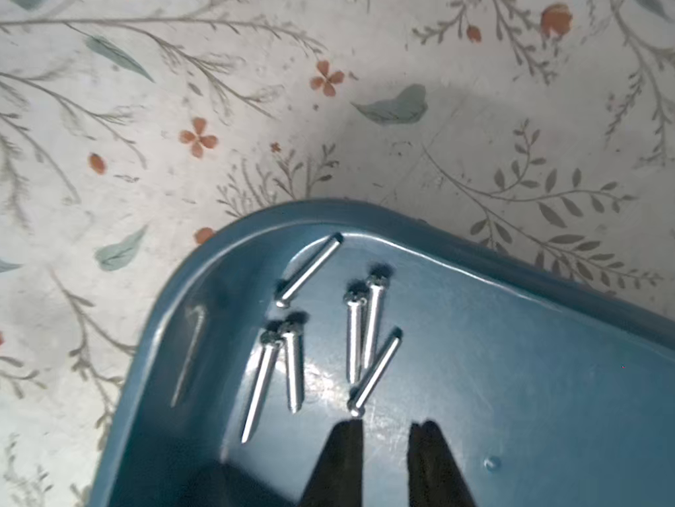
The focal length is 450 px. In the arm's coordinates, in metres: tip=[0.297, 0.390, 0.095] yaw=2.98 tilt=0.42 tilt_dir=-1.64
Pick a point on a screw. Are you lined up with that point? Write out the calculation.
Screw: at (358, 299)
Spot straight below the gripper: (403, 321)
Error right in the picture ≈ -0.017 m
Error up in the picture ≈ 0.008 m
Picture right, in the arm's axes = (cos(yaw), sin(yaw)) = (cos(2.98), sin(2.98)) = (-0.987, 0.161)
Picture up, in the arm's axes = (-sin(yaw), cos(yaw)) = (-0.161, -0.987)
Move = error right × picture right + error up × picture up = -0.017 × (-0.987, 0.161) + 0.008 × (-0.161, -0.987) = (0.015, -0.011) m
Target = tip + move = (0.297, 0.390) + (0.015, -0.011) = (0.312, 0.379) m
Distance to move = √(0.015² + (-0.011)²) = 0.019 m
Lined up (within 0.02 m)? 0.019 < 0.02, so yes
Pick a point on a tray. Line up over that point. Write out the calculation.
Tray: at (662, 467)
Spot straight below the gripper: (403, 321)
Error right in the picture ≈ 0.104 m
Error up in the picture ≈ -0.055 m
Picture right, in the arm's axes = (cos(yaw), sin(yaw)) = (cos(2.98), sin(2.98)) = (-0.987, 0.161)
Picture up, in the arm's axes = (-sin(yaw), cos(yaw)) = (-0.161, -0.987)
Move = error right × picture right + error up × picture up = 0.104 × (-0.987, 0.161) + (-0.055) × (-0.161, -0.987) = (-0.094, 0.071) m
Target = tip + move = (0.297, 0.390) + (-0.094, 0.071) = (0.203, 0.461) m
Distance to move = √((-0.094)² + 0.071²) = 0.118 m
Lined up to begin with (within 0.02 m)? 0.118 ≥ 0.02, so no
